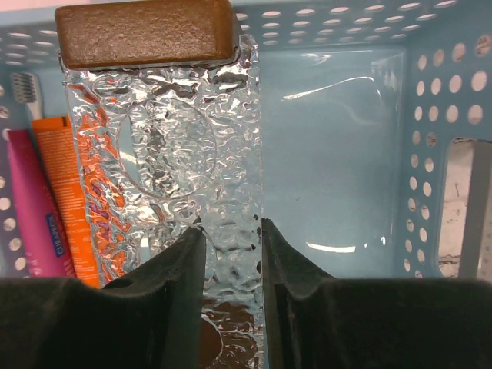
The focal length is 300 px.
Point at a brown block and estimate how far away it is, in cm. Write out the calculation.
Pixel: (161, 32)
Edges: (59, 37), (235, 30)
Size in the image = √((235 - 59)² + (37 - 30)²) = 176 px
True size ≈ 5.8 cm
Distance from the camera = focal length × true size / size in the image = 300 × 5.8 / 176 = 9.9 cm
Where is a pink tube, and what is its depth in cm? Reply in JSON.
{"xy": [41, 228], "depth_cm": 20.1}
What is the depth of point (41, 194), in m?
0.201
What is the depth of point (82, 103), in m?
0.112
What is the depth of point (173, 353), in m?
0.071
